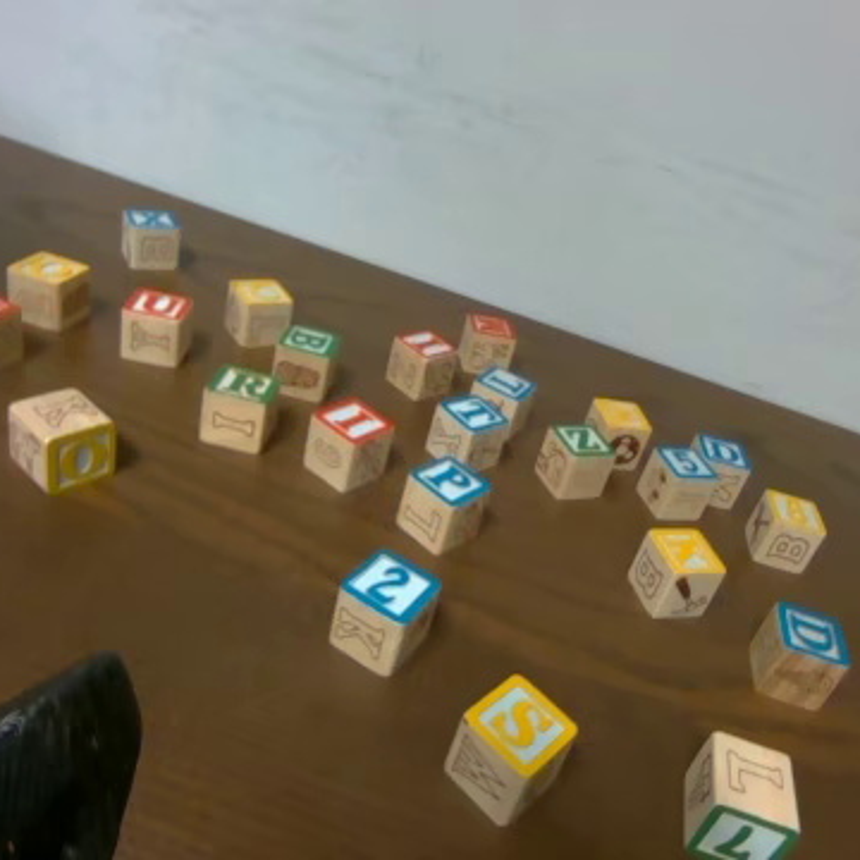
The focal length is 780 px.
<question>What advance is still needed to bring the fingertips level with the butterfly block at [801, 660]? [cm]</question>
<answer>about 19.0 cm</answer>
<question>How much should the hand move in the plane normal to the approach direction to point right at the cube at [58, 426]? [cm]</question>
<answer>left by 18.8 cm, down by 6.0 cm</answer>
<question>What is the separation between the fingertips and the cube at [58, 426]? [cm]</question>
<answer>about 29.2 cm</answer>
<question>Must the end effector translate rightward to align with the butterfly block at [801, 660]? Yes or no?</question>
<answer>yes</answer>
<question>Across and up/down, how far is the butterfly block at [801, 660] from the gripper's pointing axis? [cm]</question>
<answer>right by 12.4 cm, down by 15.8 cm</answer>
